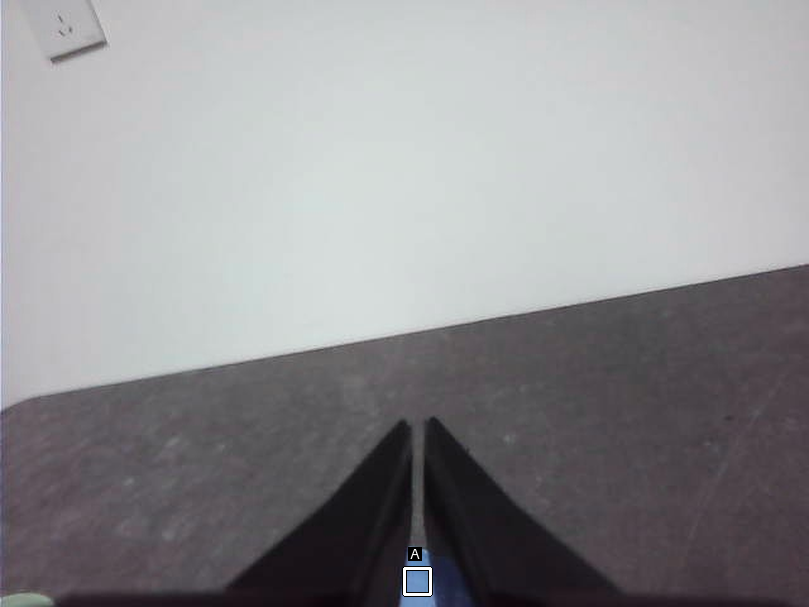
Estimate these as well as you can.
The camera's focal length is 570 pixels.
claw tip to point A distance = 0.314 m
